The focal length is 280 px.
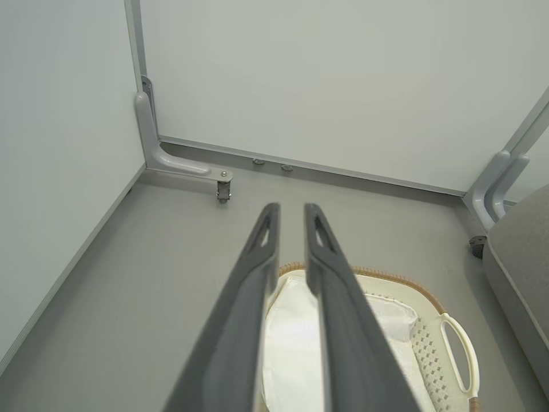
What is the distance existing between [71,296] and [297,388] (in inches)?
17.01

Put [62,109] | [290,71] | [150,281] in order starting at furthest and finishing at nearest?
1. [290,71]
2. [150,281]
3. [62,109]

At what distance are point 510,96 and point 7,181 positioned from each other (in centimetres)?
97.2

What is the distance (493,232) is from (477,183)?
236mm

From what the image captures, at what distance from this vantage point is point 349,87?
0.65 meters

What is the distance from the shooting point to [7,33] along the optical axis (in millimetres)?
276

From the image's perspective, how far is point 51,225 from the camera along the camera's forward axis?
0.41 m

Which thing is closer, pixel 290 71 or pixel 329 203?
pixel 290 71

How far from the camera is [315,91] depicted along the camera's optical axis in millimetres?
662

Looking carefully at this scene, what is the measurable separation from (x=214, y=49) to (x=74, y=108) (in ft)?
1.11

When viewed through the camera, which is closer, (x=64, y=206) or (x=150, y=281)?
(x=64, y=206)

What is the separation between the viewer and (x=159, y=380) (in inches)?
17.44

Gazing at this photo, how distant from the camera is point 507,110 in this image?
656mm

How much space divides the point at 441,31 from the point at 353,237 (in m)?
0.51

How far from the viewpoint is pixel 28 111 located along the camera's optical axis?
12.89 inches

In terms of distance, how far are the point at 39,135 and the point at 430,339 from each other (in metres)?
0.64

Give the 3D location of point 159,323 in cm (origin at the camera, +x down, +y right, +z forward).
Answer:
(21.0, -20.5, 50.7)

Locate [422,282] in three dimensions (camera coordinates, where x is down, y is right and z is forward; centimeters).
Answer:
(18.3, 35.4, 65.6)

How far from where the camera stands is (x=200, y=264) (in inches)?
23.79

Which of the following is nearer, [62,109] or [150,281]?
[62,109]

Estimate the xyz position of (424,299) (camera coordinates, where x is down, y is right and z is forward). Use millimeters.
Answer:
(156, 250, 457)

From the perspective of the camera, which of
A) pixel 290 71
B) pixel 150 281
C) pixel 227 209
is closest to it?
pixel 150 281

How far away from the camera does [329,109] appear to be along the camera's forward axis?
2.267 feet
